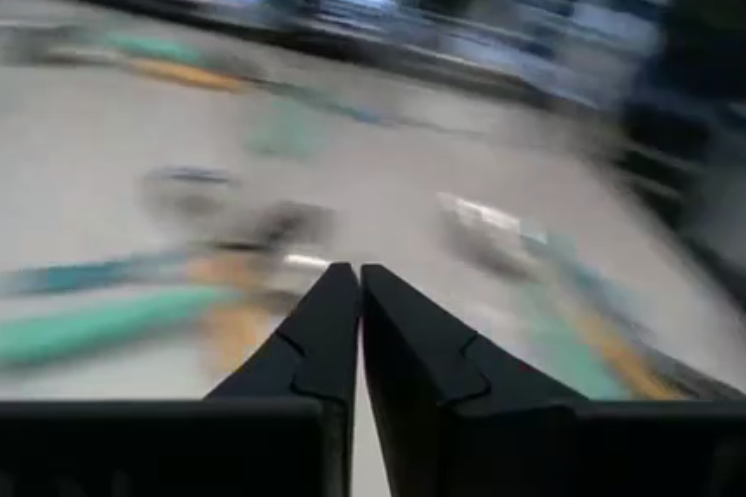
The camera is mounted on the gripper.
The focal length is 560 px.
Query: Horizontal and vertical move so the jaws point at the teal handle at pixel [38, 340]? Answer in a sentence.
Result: The move is 133 mm to the left and 98 mm down.
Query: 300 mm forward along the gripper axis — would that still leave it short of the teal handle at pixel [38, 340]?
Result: No
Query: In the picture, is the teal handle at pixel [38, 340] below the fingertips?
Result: Yes.
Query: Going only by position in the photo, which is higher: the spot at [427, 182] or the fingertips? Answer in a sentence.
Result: The spot at [427, 182] is higher in the photo.
